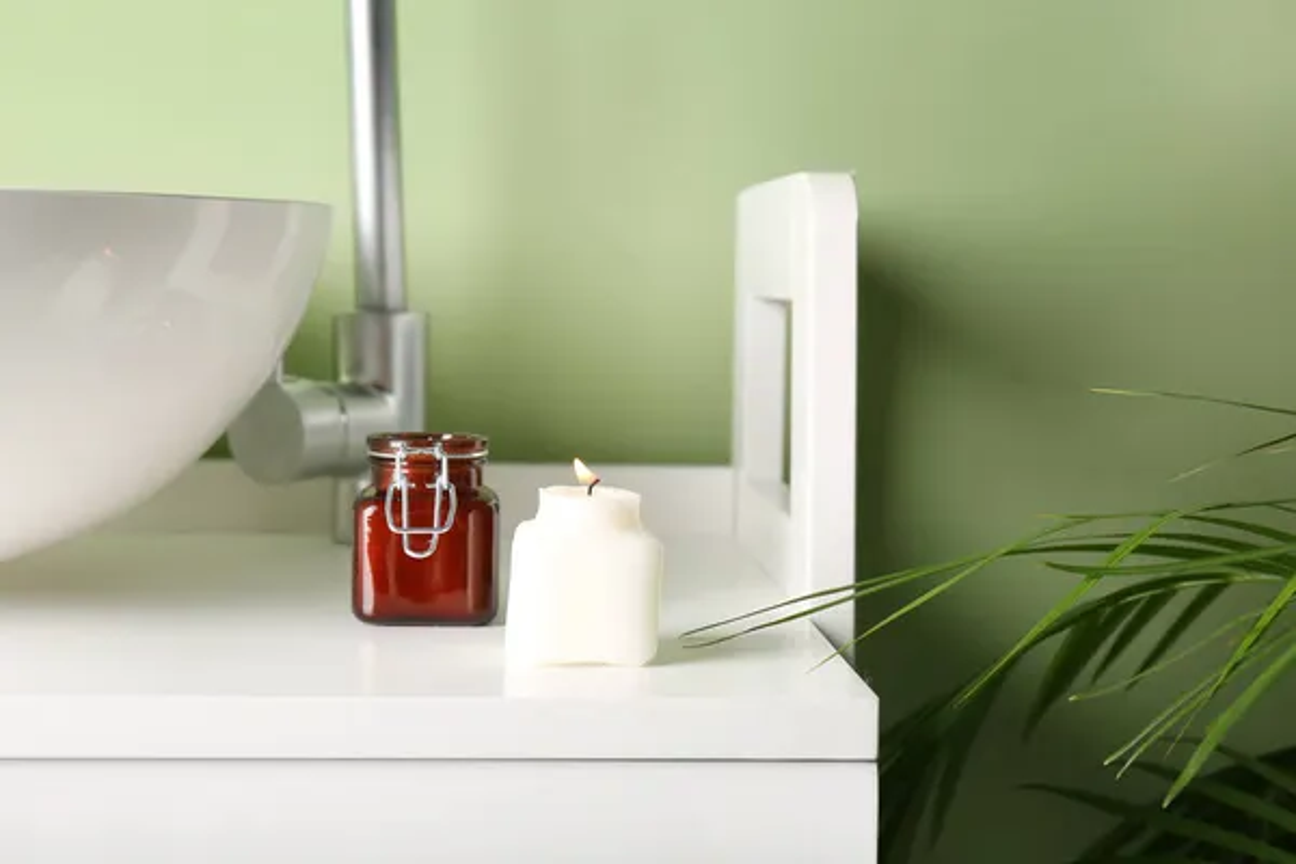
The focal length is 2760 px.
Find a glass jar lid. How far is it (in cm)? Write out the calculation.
Position in the image: (428, 446)
Edges: (370, 446), (489, 446)
Apparent size = 489 - 370 = 119 px
Actual size: about 5.5 cm
Distance = focal length * actual size / apparent size = 2760 * 5.5 / 119 = 127.6 cm
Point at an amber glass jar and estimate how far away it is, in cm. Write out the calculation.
Position in the image: (426, 532)
Edges: (422, 623), (430, 435)
Apparent size = sqrt((430 - 422)^2 + (623 - 435)^2) = 188 px
Actual size: about 8.8 cm
Distance = focal length * actual size / apparent size = 2760 * 8.8 / 188 = 129.2 cm
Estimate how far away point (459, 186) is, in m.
1.635
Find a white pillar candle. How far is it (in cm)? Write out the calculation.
Position in the image: (584, 579)
Edges: (573, 662), (597, 478)
Apparent size = sqrt((597 - 573)^2 + (662 - 478)^2) = 186 px
Actual size: about 8.1 cm
Distance = focal length * actual size / apparent size = 2760 * 8.1 / 186 = 120.2 cm
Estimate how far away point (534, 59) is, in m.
1.630
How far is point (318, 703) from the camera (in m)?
1.150
